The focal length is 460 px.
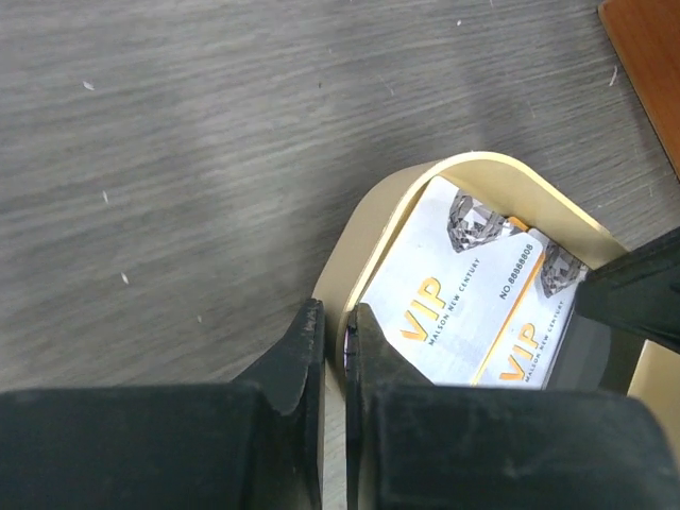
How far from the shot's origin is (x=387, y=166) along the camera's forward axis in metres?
0.189

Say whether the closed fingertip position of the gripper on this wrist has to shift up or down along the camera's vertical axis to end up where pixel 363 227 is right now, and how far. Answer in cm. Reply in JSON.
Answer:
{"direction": "up", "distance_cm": 2.7}

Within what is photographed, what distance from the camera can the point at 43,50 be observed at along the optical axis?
0.141 m

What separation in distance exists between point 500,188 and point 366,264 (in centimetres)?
6.9

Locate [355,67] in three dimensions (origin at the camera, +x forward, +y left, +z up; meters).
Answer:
(0.183, -0.006, 0.075)

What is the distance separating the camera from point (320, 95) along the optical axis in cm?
17.7

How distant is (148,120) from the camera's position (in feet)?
0.503

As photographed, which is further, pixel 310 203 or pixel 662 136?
pixel 662 136

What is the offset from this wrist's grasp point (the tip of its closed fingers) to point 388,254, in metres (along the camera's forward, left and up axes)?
(0.019, -0.019, 0.019)

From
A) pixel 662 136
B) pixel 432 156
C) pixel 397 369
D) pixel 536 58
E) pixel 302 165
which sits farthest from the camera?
pixel 662 136

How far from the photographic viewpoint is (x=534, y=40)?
8.69 inches

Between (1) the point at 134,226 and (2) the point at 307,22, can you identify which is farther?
(2) the point at 307,22

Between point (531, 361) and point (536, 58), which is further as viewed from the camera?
point (536, 58)

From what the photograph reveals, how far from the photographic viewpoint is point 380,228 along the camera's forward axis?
0.136 meters

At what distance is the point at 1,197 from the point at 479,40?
0.646ft

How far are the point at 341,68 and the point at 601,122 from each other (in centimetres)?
14.9

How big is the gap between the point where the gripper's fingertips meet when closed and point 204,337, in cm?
4.8

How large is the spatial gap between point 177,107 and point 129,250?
51 mm

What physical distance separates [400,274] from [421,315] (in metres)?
0.018

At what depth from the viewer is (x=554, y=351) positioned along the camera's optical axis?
19.2 cm

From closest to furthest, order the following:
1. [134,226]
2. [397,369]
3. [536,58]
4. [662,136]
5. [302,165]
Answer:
[397,369] < [134,226] < [302,165] < [536,58] < [662,136]

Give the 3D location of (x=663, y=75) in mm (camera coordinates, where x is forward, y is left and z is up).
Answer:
(236, -168, 93)

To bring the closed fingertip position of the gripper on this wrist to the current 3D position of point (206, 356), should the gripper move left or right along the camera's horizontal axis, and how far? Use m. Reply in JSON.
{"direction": "left", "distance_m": 0.045}

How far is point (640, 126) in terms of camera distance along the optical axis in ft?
0.825

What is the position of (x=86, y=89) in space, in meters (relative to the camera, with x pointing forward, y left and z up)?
(0.146, 0.081, 0.053)

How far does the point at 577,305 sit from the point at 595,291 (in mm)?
13

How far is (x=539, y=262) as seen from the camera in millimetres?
187
